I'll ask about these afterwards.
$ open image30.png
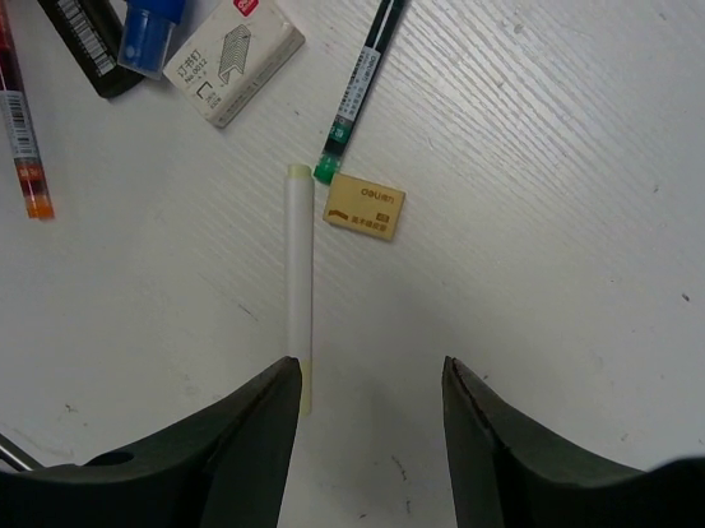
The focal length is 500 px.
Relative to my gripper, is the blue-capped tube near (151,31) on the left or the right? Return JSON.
{"estimate": "left"}
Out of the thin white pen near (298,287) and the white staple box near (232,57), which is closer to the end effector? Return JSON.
{"estimate": "thin white pen"}
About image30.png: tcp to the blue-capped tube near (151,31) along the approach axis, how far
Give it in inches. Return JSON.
{"estimate_in": 5.5}
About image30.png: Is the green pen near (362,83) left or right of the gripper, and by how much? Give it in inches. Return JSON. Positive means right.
{"right_in": -0.3}
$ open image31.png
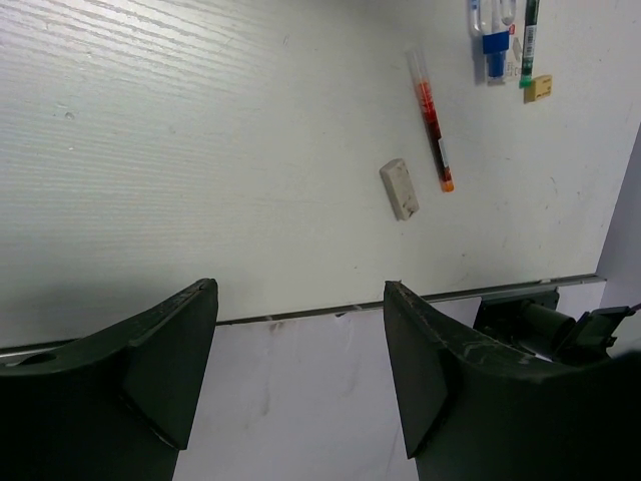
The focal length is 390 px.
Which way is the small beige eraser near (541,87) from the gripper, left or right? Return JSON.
{"estimate": "right"}
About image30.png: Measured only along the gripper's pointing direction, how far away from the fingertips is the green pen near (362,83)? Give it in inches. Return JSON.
{"estimate_in": 5.1}
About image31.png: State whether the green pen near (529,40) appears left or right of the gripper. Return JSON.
{"estimate": "right"}
